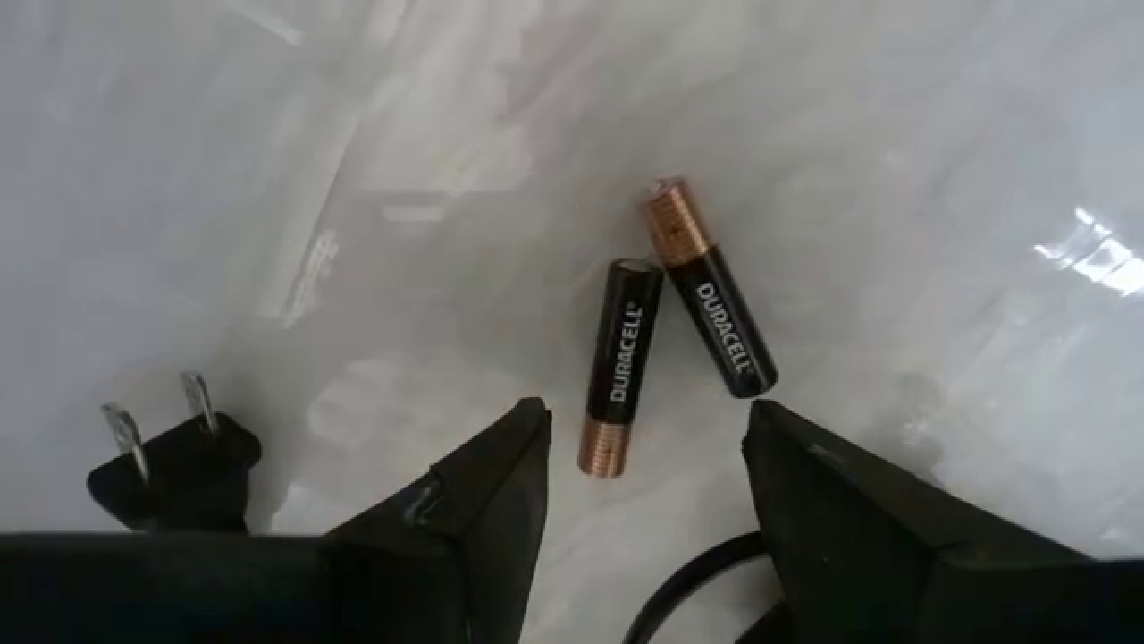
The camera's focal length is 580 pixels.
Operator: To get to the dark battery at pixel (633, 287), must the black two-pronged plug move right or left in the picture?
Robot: right
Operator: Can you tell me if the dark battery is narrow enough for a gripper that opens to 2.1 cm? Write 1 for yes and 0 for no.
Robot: 1
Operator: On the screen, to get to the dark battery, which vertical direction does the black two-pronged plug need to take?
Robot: up
